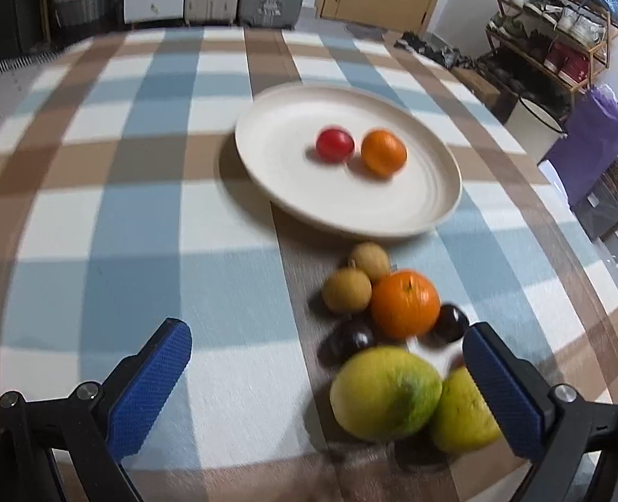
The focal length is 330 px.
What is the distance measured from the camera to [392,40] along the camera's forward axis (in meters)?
2.302

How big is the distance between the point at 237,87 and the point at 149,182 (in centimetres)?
20.2

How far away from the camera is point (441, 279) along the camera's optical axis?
27.3cm

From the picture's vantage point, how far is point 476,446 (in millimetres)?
150

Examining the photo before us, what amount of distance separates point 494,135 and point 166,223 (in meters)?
0.522

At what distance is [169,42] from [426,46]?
7.648ft

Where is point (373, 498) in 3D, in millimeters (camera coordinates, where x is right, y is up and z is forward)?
(38, -159, 161)

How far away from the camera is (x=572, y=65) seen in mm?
1078

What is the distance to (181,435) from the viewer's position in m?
0.165

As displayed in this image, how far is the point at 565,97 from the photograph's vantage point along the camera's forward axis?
1.277 meters

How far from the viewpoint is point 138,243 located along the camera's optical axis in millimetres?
234

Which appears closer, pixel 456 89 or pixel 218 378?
pixel 218 378

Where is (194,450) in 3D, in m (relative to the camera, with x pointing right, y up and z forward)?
(-0.070, -0.121, 0.162)

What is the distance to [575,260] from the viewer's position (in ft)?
1.088

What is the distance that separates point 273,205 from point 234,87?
21.9 centimetres

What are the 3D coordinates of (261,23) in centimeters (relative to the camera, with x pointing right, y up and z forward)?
(-33.8, 149.7, 176.7)

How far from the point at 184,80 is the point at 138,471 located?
44.1 centimetres

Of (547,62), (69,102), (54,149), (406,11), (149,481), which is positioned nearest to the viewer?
(149,481)

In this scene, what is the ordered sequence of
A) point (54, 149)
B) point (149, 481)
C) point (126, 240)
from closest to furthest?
1. point (149, 481)
2. point (126, 240)
3. point (54, 149)

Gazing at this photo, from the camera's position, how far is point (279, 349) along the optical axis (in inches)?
8.34

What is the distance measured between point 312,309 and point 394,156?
0.171m

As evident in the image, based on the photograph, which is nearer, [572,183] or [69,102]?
[69,102]

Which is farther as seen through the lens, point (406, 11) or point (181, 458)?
point (406, 11)
